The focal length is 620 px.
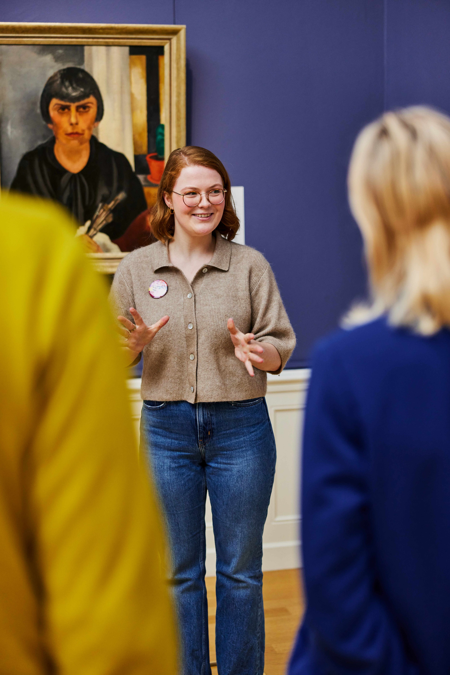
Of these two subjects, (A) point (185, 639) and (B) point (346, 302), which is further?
(B) point (346, 302)

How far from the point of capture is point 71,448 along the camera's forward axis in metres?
0.42

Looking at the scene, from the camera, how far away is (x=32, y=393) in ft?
1.35

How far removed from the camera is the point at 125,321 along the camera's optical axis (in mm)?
1919

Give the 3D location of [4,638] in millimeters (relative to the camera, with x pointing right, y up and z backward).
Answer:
(-153, -208, -429)

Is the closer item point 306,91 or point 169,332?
point 169,332

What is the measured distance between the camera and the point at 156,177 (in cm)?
310

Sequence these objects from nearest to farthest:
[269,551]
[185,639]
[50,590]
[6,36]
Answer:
[50,590] → [185,639] → [6,36] → [269,551]

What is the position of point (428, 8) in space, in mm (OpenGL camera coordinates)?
(1114, 1803, -3398)

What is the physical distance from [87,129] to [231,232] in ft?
3.99

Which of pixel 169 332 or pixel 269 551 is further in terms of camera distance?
pixel 269 551

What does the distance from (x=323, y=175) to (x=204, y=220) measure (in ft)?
5.00

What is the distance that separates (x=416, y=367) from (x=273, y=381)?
2467 millimetres

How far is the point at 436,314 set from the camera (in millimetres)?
862

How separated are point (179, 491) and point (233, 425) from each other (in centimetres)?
28

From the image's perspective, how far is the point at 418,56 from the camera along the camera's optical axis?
3.42 metres

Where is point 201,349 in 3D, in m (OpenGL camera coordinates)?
(-0.08, -0.04, -2.05)

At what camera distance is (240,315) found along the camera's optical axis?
209 cm

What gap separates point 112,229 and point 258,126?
0.96 meters

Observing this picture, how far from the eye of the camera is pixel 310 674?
933 mm

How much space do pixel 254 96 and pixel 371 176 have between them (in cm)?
255

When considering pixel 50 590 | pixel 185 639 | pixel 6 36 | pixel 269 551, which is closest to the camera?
pixel 50 590

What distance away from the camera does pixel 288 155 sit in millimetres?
3330
